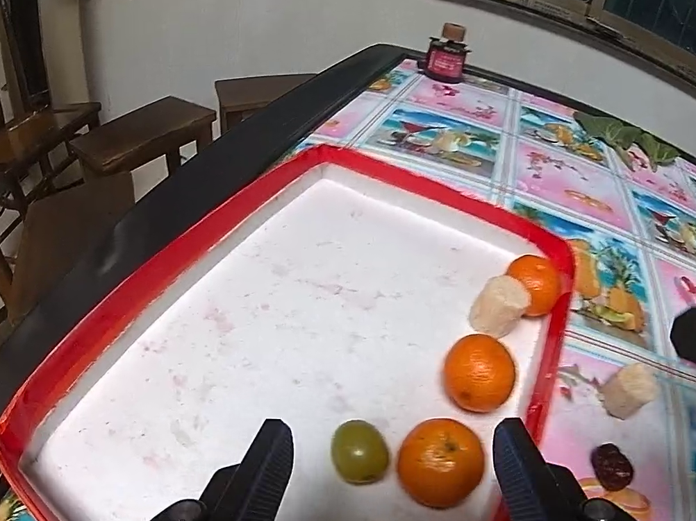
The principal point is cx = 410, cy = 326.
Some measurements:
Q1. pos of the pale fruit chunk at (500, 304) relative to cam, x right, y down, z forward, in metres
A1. (0.058, -0.006, 0.223)

